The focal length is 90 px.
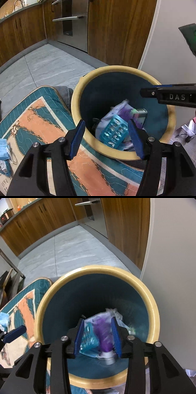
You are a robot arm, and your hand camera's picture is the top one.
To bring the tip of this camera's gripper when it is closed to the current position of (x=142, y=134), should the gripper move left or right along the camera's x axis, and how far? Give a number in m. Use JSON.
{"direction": "right", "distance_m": 0.032}

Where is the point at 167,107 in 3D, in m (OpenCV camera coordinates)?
(0.184, 0.025, 0.197)

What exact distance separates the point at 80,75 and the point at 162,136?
61.7 cm

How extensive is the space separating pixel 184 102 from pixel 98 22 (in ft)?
1.826

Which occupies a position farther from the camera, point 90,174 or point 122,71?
point 122,71

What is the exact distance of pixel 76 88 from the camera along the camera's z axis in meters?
0.210

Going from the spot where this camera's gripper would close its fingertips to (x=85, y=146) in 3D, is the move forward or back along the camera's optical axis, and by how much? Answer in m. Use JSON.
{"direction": "forward", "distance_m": 0.029}

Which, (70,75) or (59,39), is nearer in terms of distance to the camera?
(70,75)

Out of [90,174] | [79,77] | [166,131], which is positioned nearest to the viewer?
[90,174]

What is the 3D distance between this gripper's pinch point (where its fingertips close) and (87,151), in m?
0.074

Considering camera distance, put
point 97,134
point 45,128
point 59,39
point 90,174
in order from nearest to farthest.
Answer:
point 90,174 < point 45,128 < point 97,134 < point 59,39

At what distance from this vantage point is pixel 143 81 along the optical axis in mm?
267

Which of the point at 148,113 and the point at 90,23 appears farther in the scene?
the point at 90,23

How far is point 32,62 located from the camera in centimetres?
82.0

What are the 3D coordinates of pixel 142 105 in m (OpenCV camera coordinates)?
(0.159, 0.029, 0.308)

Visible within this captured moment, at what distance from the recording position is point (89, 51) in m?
0.611

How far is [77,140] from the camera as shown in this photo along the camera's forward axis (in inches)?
3.23

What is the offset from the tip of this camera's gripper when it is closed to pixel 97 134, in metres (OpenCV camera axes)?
(-0.012, 0.076, 0.143)

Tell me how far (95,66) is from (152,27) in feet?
1.740

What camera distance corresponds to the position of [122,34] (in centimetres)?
36.1

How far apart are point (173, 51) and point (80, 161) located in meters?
0.355

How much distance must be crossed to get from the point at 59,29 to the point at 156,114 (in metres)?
1.095

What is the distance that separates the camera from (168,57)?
0.197 m

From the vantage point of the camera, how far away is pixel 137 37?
0.319 metres

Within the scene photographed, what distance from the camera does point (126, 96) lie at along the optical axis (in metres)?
0.337

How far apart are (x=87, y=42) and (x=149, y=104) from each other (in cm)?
56.0

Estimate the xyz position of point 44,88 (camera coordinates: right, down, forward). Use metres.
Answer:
(-0.169, -0.031, 0.258)
